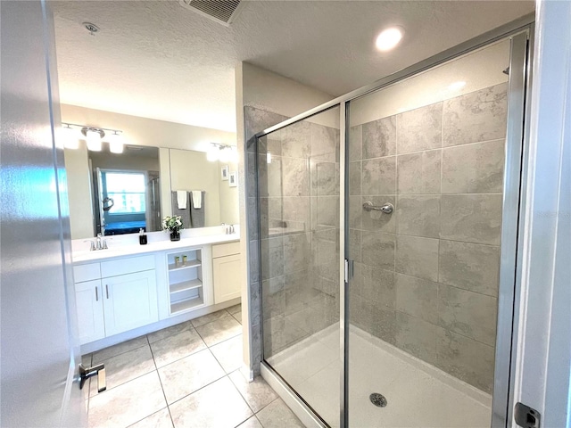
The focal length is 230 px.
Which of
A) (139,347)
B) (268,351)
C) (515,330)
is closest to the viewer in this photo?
(515,330)

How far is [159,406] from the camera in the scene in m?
1.61

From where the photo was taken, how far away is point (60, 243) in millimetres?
688

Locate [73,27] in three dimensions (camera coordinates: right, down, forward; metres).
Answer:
(-1.22, -1.07, 1.32)

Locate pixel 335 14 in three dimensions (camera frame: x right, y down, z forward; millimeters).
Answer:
(277, -1116, 1283)

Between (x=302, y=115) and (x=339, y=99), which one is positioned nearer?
(x=339, y=99)

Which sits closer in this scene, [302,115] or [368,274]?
[302,115]

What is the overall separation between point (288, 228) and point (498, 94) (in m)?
1.62

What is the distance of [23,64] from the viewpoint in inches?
17.6

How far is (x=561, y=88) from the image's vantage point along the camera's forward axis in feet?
1.09

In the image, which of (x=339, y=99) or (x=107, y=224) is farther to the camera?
(x=107, y=224)

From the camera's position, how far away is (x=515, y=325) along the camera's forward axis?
0.71 meters

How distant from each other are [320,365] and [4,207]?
201cm

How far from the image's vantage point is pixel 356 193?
2.02m

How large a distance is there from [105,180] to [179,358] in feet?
6.72

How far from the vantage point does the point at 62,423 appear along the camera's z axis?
0.52 metres

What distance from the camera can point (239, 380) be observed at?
1.84 m

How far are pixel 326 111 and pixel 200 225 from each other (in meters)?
2.37

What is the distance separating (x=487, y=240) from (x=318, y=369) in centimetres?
149

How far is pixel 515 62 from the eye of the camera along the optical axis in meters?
0.73

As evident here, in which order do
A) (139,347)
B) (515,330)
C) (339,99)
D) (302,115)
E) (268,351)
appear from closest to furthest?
(515,330), (339,99), (302,115), (268,351), (139,347)

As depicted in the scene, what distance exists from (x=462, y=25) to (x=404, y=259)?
1608 millimetres

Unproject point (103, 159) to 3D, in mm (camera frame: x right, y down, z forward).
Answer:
(-2019, -610, 2551)
